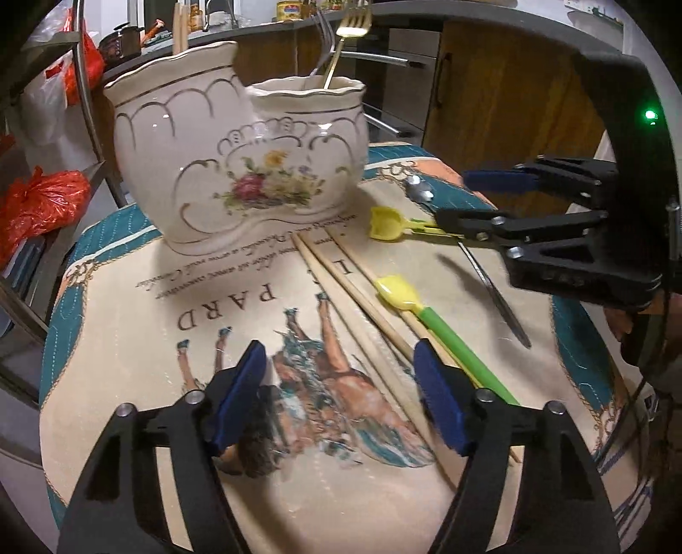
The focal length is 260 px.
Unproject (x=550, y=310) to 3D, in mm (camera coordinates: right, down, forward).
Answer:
(156, 22, 145)

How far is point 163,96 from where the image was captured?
8.1 cm

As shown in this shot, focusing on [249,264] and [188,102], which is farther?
[249,264]

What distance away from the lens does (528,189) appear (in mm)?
138

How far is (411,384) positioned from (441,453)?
0.038 meters

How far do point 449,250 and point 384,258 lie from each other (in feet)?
0.170

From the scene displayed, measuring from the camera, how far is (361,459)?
0.308 ft

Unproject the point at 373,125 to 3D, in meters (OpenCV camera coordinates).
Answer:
(0.117, -0.507, 0.752)

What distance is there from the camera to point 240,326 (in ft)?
0.439

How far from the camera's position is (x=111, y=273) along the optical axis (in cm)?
15.0

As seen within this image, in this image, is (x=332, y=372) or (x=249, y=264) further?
(x=249, y=264)

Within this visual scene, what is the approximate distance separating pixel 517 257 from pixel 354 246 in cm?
10.8

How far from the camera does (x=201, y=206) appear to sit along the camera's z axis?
13.2 cm

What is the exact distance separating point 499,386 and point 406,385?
0.167 ft

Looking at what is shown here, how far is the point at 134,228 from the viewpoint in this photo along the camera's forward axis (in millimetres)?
180

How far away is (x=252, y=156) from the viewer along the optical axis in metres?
0.133

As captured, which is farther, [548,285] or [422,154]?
[422,154]

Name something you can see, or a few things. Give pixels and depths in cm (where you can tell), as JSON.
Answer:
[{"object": "printed cloth", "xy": [170, 341], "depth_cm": 12.4}, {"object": "steel flower-bowled spoon", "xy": [420, 187], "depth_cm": 21.7}, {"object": "yellow shovel-shaped spoon", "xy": [385, 222], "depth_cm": 18.0}, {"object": "gold fork", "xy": [351, 25]}, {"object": "white floral ceramic double-pot holder", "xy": [239, 166], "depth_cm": 13.1}, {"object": "yellow-headed green-handled spoon", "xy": [426, 315], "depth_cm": 13.6}]
